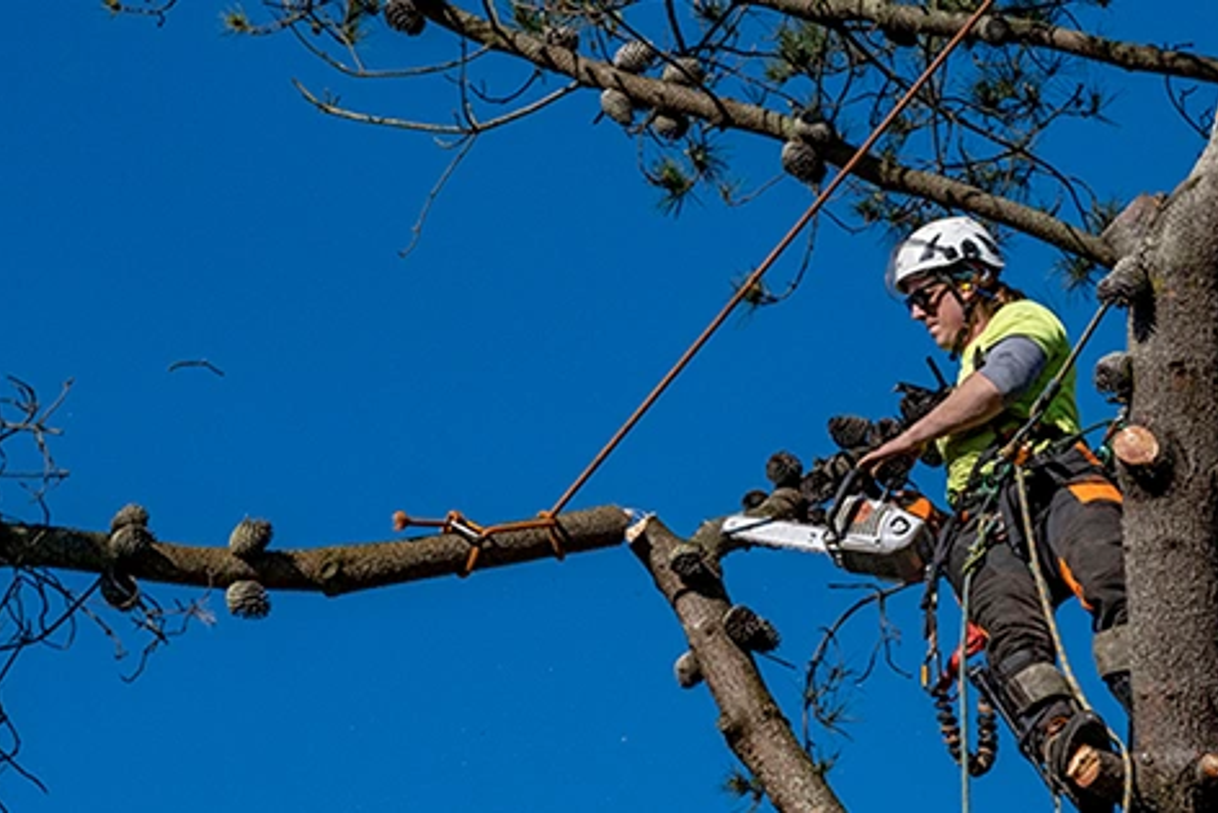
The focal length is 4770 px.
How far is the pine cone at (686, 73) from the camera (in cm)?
1131.5
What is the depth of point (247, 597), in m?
8.799
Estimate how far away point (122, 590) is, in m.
8.730
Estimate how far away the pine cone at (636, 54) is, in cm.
1128.3
